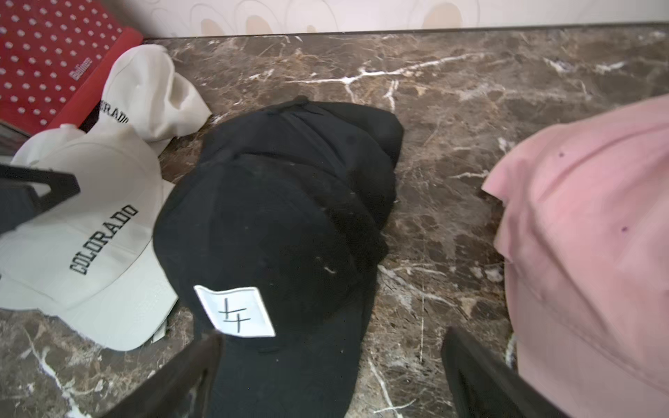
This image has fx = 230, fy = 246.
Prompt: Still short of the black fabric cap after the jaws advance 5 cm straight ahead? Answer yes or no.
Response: Yes.

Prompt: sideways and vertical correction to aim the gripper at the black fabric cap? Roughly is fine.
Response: Slide 4 cm left and 1 cm up.

